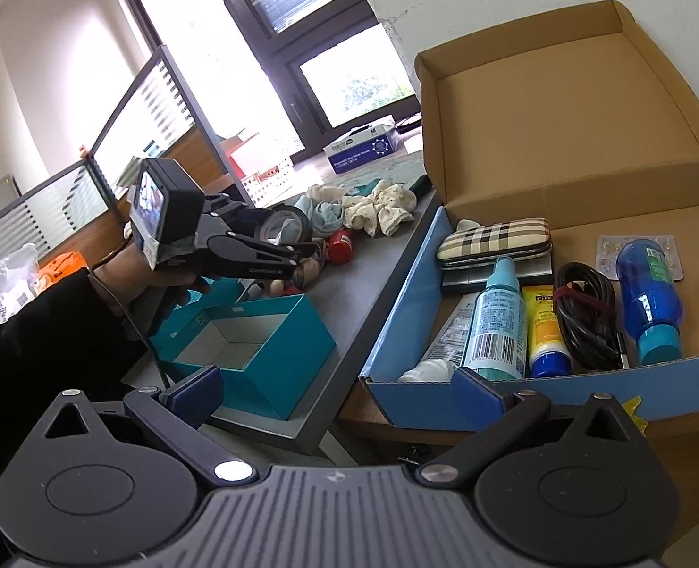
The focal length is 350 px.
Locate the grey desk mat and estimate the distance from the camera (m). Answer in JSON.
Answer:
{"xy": [375, 277], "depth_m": 0.355}

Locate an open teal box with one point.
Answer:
(253, 347)

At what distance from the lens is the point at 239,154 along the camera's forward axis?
2.400 ft

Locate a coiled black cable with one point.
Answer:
[584, 313]

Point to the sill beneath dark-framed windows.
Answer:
[307,176]

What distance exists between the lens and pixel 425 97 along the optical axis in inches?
15.43

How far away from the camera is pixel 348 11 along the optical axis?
1.136 metres

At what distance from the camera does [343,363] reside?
269 millimetres

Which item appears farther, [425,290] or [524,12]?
[524,12]

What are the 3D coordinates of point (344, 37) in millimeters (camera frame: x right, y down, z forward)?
(-12, -1041, 1224)

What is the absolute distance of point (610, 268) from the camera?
0.773 ft

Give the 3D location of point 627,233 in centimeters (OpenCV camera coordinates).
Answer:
(26.6, -4.9, 25.7)

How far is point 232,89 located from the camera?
161.4 cm

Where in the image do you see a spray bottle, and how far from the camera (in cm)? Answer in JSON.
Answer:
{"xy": [497, 319], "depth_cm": 20.6}

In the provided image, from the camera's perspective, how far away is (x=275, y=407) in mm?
231

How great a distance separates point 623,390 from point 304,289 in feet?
1.118

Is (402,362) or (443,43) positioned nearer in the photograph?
(402,362)

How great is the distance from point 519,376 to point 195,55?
217.6 centimetres

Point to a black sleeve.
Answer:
(41, 347)

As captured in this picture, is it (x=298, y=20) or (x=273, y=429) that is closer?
(x=273, y=429)

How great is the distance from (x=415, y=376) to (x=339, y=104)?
1.537m

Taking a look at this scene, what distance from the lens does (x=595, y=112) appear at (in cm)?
28.7

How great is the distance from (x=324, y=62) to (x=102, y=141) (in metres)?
0.999
